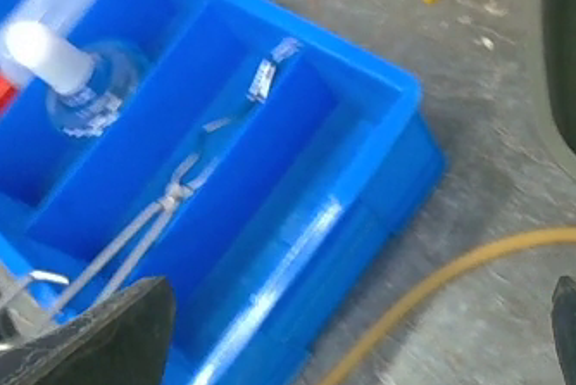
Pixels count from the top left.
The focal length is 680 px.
From the end effector fingertips to the bottle at (x=90, y=82) it is 325 millimeters.
The left/right displacement of the dark tray at (x=573, y=61) relative to the tool tip is 116 millimeters right.
To be level with the dark tray at (x=573, y=61), the gripper must still advance 219 millimeters.
